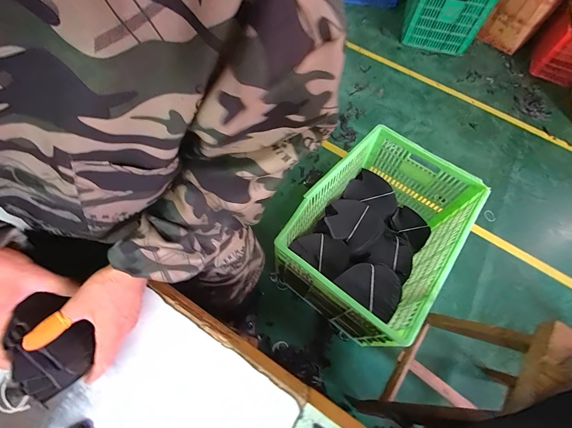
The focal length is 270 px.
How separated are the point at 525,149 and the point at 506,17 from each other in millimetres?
934

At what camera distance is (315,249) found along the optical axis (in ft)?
3.41

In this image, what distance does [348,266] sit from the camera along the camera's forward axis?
1027 millimetres

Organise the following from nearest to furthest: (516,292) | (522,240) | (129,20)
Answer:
(129,20)
(516,292)
(522,240)

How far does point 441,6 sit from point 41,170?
2259mm

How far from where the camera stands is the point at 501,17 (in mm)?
1763

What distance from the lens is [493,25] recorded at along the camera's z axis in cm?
183.1

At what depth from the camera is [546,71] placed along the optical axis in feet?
5.87

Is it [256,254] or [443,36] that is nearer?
[256,254]

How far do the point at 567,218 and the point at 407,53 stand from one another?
1405 millimetres

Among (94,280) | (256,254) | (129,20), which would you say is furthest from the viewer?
(256,254)

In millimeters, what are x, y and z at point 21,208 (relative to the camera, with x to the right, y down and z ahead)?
(-303, -6, 308)

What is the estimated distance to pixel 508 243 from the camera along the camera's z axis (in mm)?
1310

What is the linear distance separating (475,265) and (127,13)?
4.893 feet

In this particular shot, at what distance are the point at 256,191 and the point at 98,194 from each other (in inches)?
6.36

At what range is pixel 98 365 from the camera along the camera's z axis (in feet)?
1.04

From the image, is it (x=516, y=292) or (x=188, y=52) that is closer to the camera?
(x=188, y=52)

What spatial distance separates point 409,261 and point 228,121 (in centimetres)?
113.5

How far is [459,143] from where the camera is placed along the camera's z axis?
5.008 ft

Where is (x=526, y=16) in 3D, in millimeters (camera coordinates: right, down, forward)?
(1493, -1227, 1667)

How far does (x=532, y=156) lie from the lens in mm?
1517

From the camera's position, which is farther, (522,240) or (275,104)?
(522,240)

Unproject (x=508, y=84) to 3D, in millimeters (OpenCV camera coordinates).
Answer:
(1424, -827, 1721)
